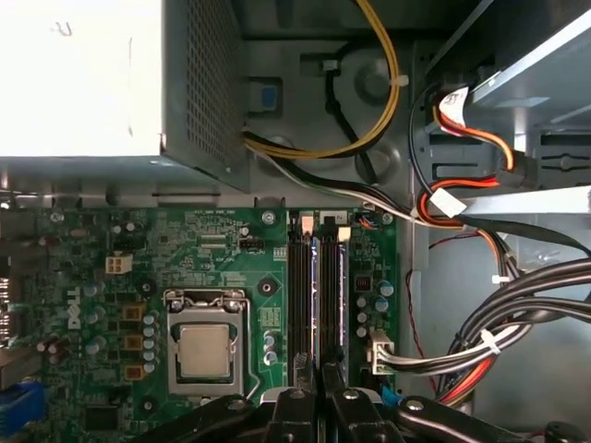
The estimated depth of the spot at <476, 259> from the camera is 24.2 centimeters.
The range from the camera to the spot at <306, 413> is 9.3 centimeters.
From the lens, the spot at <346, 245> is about 20.7 centimeters away.
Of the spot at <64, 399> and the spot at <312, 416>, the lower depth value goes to the spot at <312, 416>.
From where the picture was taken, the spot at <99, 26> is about 8.3 centimeters away.
